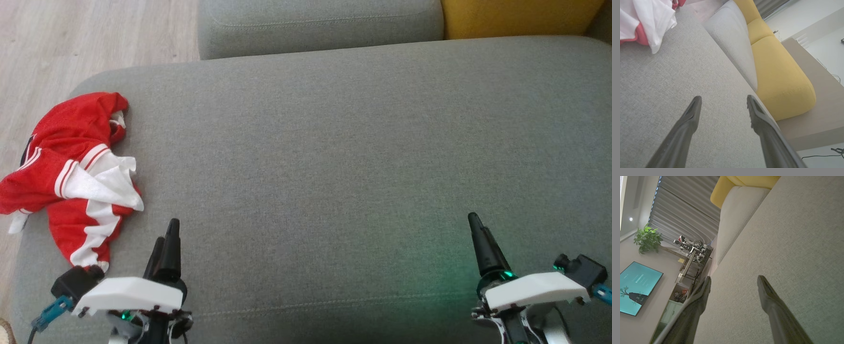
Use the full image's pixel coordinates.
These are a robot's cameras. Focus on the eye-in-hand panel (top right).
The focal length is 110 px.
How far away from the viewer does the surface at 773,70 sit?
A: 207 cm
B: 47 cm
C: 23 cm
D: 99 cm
D

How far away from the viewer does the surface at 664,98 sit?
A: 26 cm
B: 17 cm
B

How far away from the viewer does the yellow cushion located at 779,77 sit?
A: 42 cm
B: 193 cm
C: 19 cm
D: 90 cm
D

